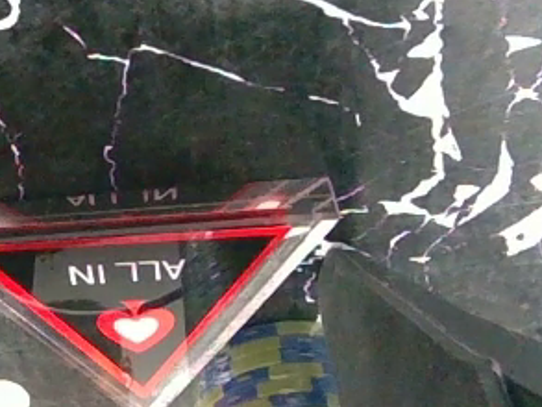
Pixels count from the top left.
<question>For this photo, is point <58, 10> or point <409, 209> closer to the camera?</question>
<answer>Looks like point <58, 10>.</answer>
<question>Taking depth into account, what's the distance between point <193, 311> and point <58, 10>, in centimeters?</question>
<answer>~6.4 cm</answer>
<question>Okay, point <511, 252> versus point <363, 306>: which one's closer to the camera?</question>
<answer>That's point <363, 306>.</answer>
